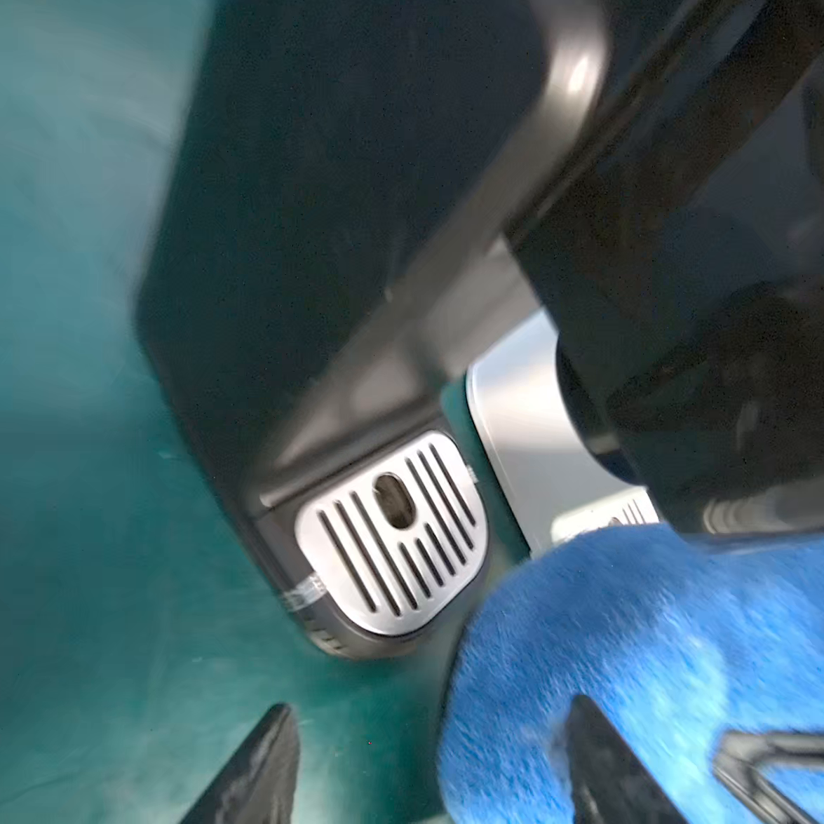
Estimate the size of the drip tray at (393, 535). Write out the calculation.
True size ≈ 7.0 cm
Edge pixels: (361, 469), (441, 610)
Size in the image = √((441 - 361)² + (610 - 469)²) = 162 px
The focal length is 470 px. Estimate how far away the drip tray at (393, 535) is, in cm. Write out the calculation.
Depth = focal length · true size / size in the image = 470 · 7.0 / 162 = 20.3 cm
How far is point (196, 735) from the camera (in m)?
0.161
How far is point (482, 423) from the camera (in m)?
0.278
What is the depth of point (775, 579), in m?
0.137
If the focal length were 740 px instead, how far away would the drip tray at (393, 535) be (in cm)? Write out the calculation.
Depth = focal length · true size / size in the image = 740 · 7.0 / 162 = 32.0 cm
